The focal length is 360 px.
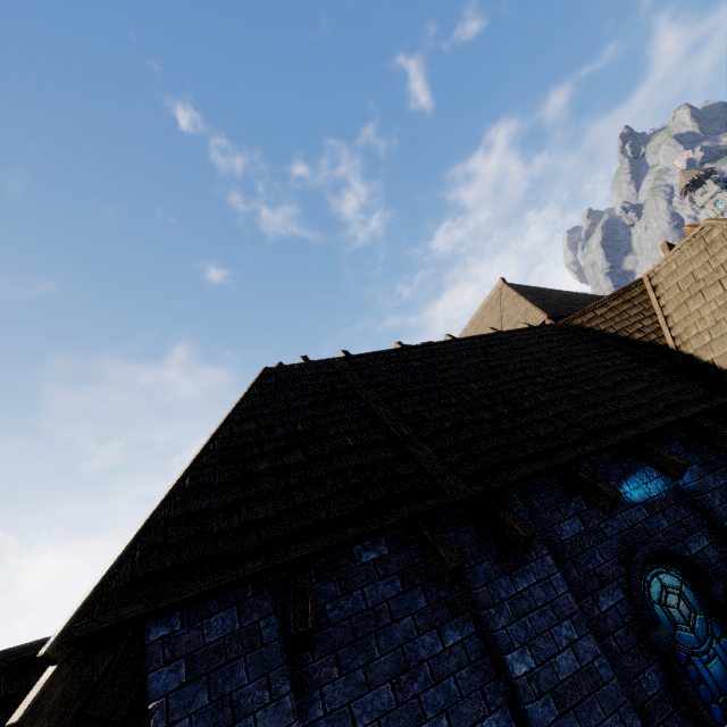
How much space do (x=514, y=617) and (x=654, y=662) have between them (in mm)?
1775

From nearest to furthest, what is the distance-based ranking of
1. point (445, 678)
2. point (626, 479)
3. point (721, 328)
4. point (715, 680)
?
point (445, 678) < point (715, 680) < point (626, 479) < point (721, 328)

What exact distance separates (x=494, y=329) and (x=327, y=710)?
7.85 metres

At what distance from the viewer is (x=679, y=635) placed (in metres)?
4.11

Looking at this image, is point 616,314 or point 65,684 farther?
point 616,314

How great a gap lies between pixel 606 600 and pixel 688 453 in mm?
2780

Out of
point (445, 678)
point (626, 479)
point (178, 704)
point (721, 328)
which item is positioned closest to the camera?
point (178, 704)

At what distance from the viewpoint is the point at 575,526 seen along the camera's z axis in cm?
452

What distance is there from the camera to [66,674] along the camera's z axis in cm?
242

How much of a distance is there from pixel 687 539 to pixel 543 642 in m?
2.88

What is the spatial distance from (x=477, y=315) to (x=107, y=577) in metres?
24.3

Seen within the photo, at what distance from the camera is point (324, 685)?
3.12m

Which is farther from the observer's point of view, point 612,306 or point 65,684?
point 612,306

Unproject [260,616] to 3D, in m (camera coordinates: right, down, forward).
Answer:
(-0.88, 2.16, 3.11)

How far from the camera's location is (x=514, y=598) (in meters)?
3.68

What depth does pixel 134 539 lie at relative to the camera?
319 cm

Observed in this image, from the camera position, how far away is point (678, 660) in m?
3.96

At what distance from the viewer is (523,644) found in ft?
11.4

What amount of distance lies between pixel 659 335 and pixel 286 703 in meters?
8.78

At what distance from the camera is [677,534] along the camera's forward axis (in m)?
4.81

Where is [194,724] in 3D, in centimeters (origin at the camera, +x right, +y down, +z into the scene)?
(-124, 265, 267)

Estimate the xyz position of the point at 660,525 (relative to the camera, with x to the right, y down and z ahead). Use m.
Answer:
(3.94, 2.15, 4.82)

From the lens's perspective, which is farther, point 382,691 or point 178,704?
point 382,691
